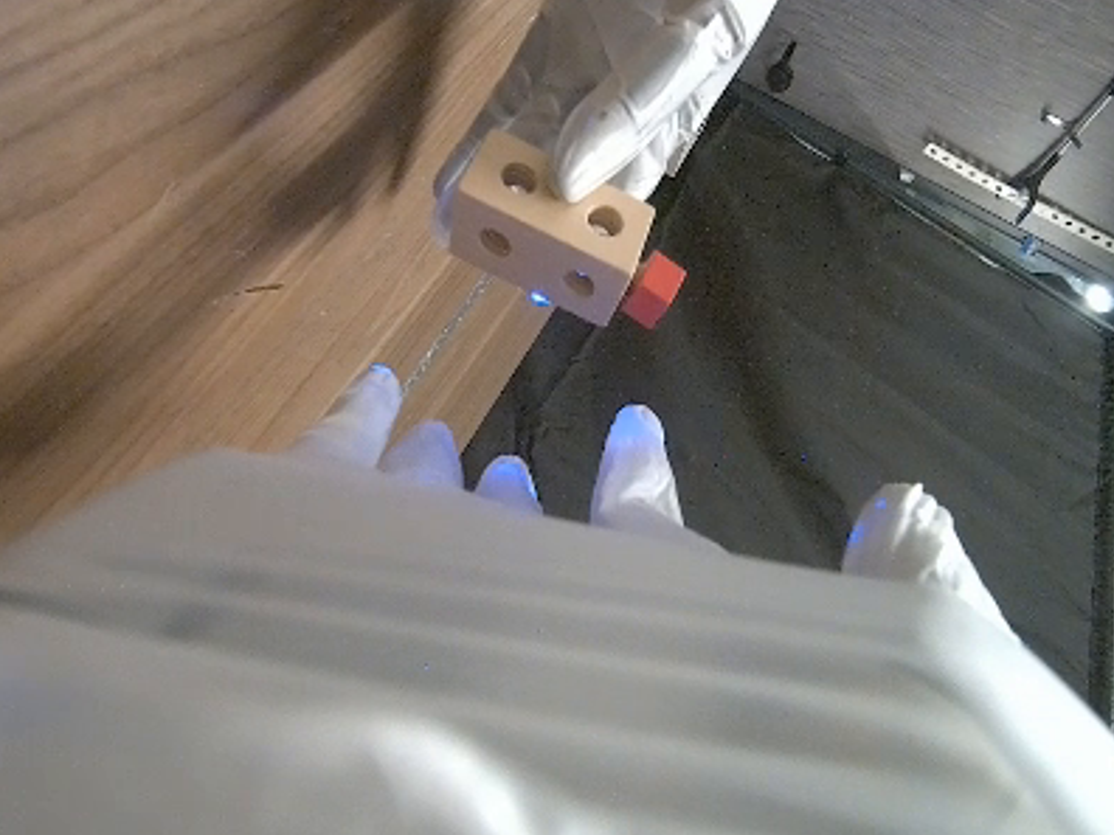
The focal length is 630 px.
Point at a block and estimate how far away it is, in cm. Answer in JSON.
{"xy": [549, 223], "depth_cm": 20.4}
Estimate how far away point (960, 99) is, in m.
1.939
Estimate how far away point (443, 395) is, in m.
0.553
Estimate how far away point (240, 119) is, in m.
0.206
